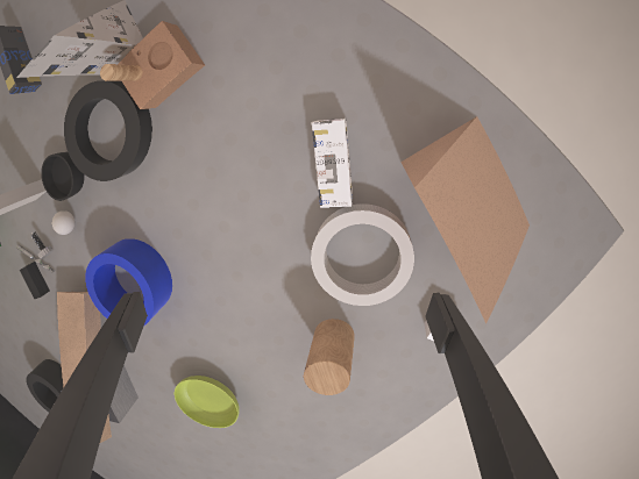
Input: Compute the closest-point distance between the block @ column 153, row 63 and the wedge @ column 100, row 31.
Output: Around 5 millimeters.
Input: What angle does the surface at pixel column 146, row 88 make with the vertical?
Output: Around 90°.
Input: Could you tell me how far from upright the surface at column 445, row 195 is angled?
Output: Around 38°.
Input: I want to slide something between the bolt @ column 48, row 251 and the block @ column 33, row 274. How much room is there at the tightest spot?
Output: Around 40 millimeters.
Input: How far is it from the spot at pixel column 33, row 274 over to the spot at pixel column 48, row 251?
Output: Around 68 millimeters.
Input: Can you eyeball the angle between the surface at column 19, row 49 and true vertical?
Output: Around 0°.
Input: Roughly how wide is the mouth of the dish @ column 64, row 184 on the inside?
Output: Around 56 millimeters.
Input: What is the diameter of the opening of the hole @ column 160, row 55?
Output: Around 28 millimeters.
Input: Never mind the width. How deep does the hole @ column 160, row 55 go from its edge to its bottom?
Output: Around 6 millimeters.
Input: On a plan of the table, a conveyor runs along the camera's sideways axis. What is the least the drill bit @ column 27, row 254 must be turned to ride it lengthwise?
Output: Around 25°.
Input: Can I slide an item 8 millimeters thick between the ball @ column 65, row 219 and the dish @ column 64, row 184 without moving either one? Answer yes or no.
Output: Yes.
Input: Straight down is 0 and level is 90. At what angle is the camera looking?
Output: Around 22°.
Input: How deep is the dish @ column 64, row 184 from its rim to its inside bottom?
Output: Around 17 millimeters.
